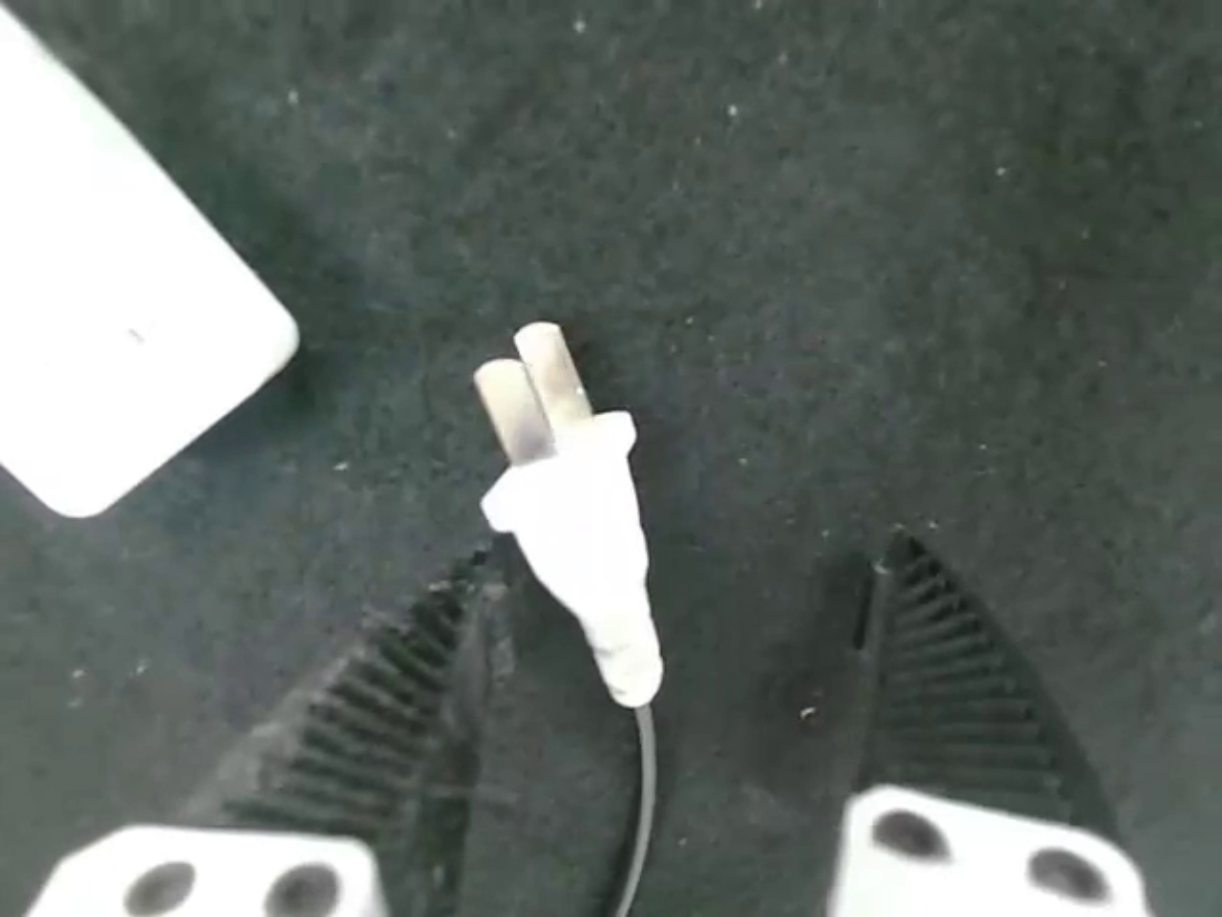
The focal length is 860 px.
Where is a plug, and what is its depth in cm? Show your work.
Location: (575, 518)
Opposite edges: (492, 526), (638, 509)
Span in pixels = √((638 - 492)² + (526 - 509)²) = 147 px
Real span ≈ 1.9 cm
Depth = focal length × real span / span in pixels = 860 × 1.9 / 147 = 11.1 cm
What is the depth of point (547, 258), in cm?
11.1
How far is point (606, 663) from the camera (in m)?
0.126
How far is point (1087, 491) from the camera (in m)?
0.139
